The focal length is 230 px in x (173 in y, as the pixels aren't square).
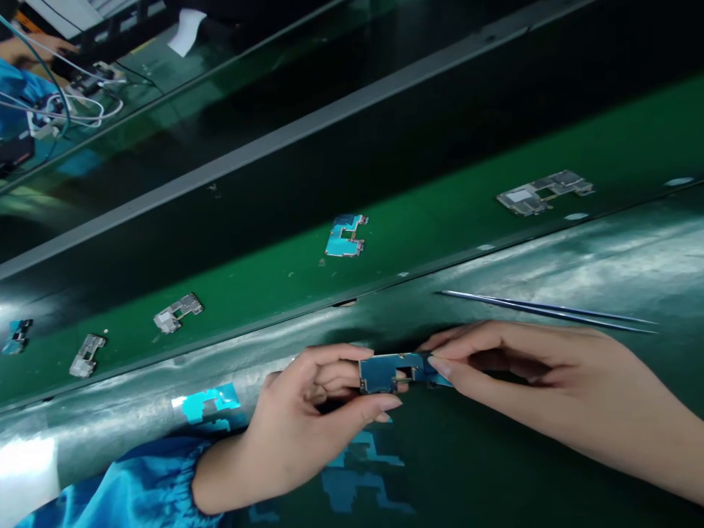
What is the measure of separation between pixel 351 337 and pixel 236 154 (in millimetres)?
372

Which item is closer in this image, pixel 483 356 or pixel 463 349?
pixel 463 349

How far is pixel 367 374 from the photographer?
0.175m

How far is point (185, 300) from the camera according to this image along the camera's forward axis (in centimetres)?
25.7

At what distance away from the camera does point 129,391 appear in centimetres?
21.3

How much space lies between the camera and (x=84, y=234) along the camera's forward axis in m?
0.311

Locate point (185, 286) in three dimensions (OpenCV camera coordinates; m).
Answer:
(-0.221, 0.040, 0.269)

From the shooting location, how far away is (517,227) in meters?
0.264

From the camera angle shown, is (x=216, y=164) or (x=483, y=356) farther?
(x=216, y=164)

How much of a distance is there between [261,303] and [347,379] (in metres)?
0.133

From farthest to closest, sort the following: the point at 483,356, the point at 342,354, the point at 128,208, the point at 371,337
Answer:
the point at 128,208 → the point at 371,337 → the point at 483,356 → the point at 342,354

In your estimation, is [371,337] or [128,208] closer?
[371,337]

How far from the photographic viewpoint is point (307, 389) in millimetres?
154

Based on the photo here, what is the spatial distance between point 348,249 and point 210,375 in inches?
9.13

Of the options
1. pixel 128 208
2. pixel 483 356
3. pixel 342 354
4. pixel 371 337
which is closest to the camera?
pixel 342 354

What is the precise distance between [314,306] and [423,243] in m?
0.141

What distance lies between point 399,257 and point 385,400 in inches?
6.44

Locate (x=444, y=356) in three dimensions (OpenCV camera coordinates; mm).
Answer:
(62, 85, 180)

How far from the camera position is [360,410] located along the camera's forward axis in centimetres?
16.5

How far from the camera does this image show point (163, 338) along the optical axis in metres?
0.243

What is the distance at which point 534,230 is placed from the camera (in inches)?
10.31

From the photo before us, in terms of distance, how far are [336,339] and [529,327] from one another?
13.9 cm

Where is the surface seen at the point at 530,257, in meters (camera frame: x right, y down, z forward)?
(0.149, -0.007, 0.244)
